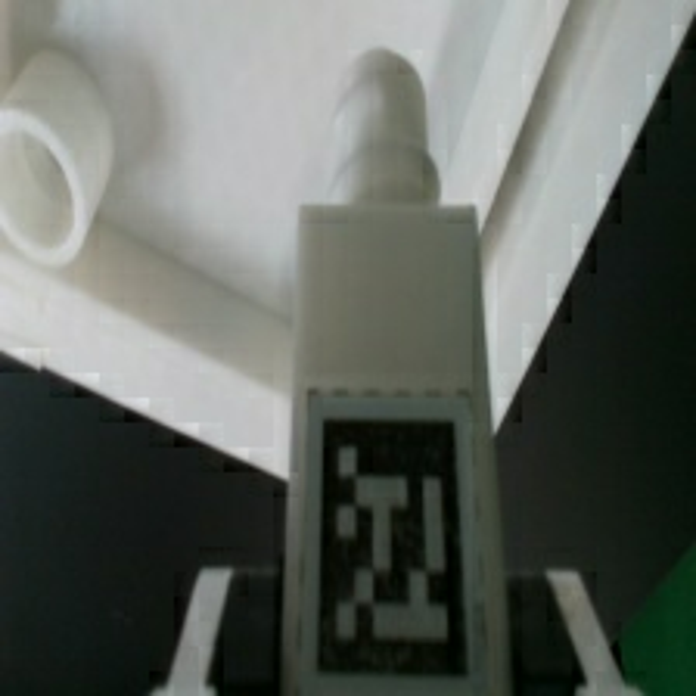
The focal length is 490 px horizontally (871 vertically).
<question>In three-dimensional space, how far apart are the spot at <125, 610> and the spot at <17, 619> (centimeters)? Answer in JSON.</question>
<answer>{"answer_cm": 7}</answer>
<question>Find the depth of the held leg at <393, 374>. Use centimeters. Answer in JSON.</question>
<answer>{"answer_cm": 7}</answer>
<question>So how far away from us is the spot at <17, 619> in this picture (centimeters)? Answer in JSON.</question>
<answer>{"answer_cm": 31}</answer>
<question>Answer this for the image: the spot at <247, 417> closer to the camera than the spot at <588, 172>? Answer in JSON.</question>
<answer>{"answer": false}</answer>
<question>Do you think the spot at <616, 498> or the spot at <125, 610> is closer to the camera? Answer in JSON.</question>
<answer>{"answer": "spot at <616, 498>"}</answer>
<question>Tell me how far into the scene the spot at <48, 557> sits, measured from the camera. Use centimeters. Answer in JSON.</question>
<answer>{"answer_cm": 28}</answer>
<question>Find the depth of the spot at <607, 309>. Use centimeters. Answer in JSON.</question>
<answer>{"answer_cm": 21}</answer>
